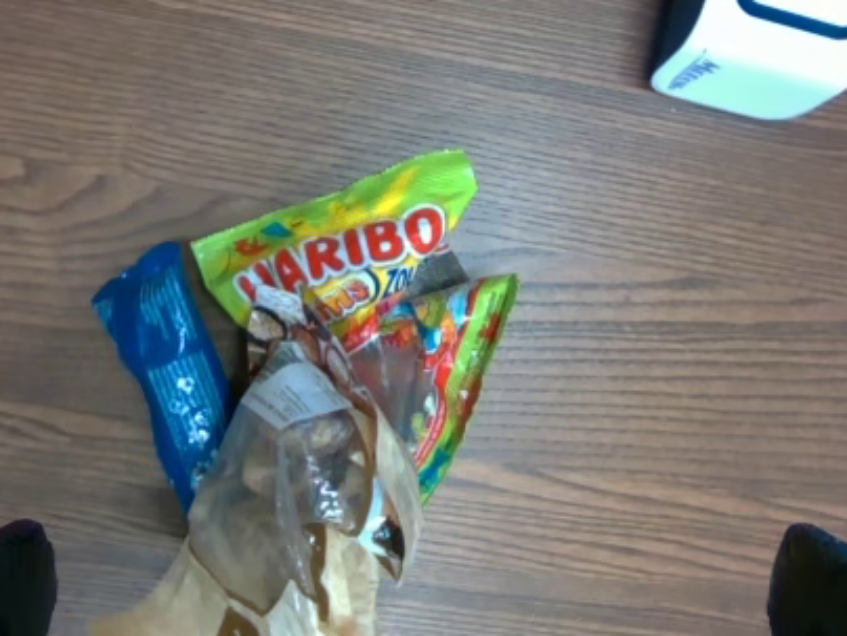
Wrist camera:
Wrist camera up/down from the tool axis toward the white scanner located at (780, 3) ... up
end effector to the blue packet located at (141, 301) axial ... 0.204 meters
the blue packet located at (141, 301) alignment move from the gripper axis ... left 0.116 meters / down 0.053 meters
